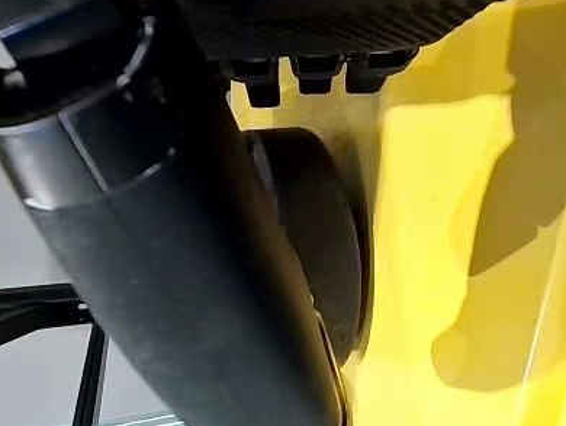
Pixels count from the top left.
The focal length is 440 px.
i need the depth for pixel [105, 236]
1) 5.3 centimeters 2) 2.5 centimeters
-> 1
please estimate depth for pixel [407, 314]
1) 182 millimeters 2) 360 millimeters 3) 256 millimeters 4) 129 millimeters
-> 1
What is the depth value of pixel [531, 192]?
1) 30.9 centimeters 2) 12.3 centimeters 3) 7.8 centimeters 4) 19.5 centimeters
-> 2
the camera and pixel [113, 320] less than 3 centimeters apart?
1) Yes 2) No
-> 2
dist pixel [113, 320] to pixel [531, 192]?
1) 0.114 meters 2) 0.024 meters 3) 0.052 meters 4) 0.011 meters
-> 1
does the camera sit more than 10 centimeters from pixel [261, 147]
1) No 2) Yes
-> 2
